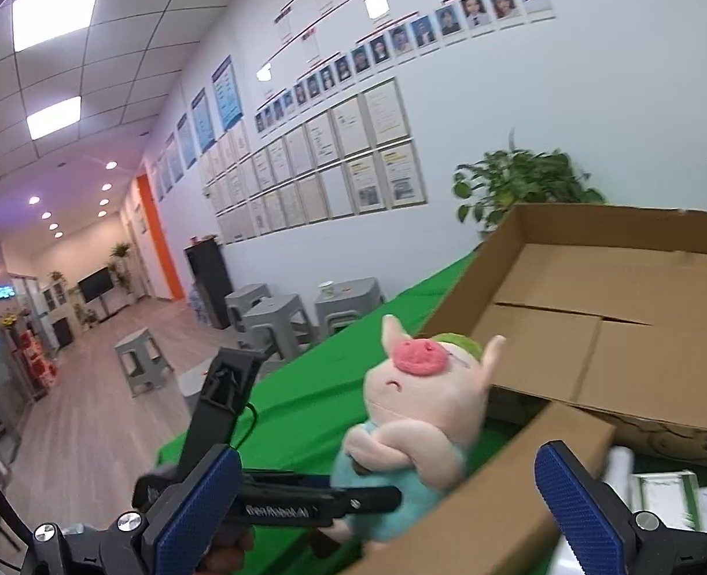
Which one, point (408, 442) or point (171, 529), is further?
point (408, 442)

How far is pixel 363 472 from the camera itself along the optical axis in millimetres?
220

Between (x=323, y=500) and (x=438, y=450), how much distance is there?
0.270 feet

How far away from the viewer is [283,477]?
232 mm

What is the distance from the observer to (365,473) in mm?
219

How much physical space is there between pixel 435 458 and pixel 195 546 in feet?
0.586

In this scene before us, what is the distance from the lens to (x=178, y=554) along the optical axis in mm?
58

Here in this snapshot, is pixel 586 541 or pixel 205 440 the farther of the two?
pixel 205 440

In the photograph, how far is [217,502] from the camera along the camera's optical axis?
82 millimetres

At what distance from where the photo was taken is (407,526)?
194 mm

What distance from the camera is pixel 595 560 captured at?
0.050m

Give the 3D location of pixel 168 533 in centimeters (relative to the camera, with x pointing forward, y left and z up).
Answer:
(5.8, 4.4, -5.3)

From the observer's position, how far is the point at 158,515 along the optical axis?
0.064 m

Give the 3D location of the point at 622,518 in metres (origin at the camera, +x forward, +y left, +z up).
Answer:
(0.051, -0.062, -0.051)

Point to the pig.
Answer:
(421,420)

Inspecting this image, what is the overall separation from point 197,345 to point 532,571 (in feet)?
11.602

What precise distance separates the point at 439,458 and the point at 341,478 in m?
0.073
